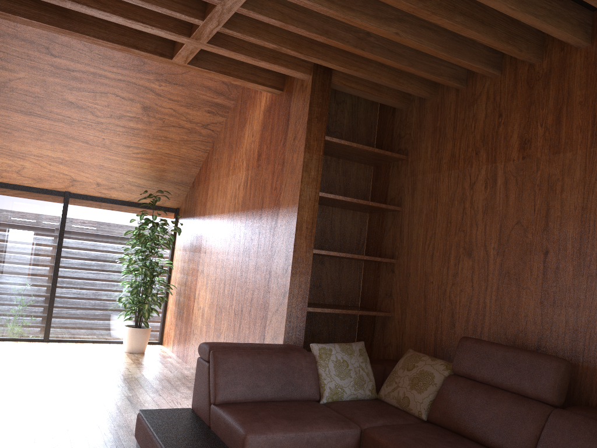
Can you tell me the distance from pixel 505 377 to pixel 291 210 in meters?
1.62

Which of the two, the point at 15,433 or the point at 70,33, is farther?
the point at 70,33

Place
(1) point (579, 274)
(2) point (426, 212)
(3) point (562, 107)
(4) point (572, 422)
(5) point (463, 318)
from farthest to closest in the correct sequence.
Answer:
(2) point (426, 212)
(5) point (463, 318)
(3) point (562, 107)
(1) point (579, 274)
(4) point (572, 422)

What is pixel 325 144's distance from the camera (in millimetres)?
3564

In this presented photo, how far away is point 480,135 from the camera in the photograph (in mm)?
3158

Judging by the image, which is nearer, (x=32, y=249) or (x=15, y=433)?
(x=15, y=433)

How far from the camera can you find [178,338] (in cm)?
530

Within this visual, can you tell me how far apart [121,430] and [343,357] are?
134cm

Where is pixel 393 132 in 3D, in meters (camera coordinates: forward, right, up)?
(3.95, 0.66, 0.72)

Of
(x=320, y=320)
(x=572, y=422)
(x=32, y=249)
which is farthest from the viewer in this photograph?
(x=32, y=249)

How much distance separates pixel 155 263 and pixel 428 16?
3723 millimetres

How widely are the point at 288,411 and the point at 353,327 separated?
1.51 m

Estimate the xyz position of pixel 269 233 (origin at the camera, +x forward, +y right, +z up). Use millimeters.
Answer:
(3668, -269, -43)

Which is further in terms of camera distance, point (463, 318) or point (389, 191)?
point (389, 191)

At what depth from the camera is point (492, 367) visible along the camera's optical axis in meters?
2.56

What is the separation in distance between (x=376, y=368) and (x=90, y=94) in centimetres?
324

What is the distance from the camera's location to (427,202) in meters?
3.50

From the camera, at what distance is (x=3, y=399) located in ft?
10.8

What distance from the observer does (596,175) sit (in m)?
2.47

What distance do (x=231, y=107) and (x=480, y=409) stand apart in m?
3.39

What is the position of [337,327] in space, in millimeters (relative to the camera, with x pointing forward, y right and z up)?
(3939, 235, -766)

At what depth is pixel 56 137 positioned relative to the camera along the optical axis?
474 centimetres

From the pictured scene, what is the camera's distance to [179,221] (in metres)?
5.89
